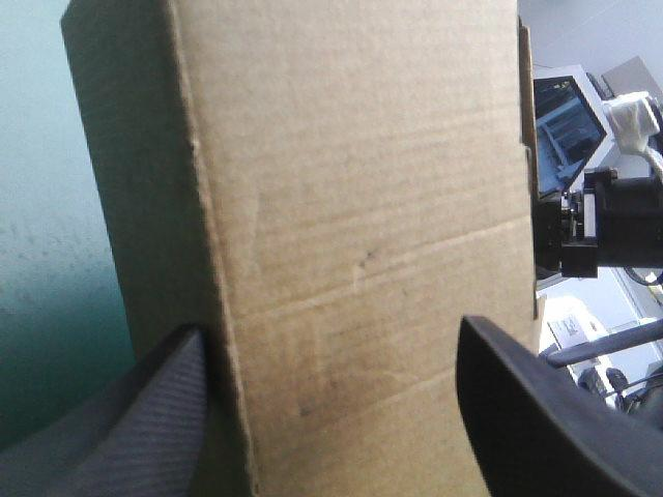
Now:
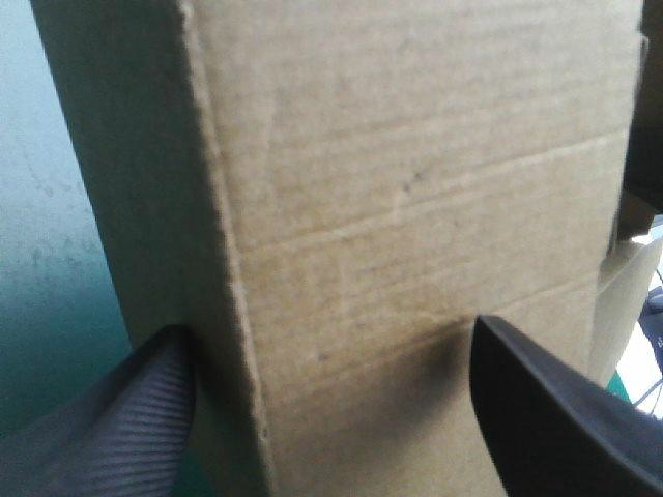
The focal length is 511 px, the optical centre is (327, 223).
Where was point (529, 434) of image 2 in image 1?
on the gripper
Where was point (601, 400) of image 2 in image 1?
on the gripper
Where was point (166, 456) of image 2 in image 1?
on the gripper
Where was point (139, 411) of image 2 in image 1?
on the gripper
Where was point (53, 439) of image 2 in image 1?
on the gripper
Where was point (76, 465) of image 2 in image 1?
on the gripper
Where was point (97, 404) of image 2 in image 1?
on the gripper
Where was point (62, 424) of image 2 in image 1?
on the gripper
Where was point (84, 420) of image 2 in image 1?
on the gripper
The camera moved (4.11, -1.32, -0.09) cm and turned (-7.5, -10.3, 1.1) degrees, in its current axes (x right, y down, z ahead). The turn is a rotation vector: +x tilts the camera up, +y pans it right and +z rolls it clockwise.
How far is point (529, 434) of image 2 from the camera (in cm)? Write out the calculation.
In image 1: it moves with the camera, so can't triangulate
Estimated depth ≈ 9.0 cm
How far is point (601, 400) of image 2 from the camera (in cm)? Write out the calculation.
In image 1: it moves with the camera, so can't triangulate
Estimated depth ≈ 8.1 cm
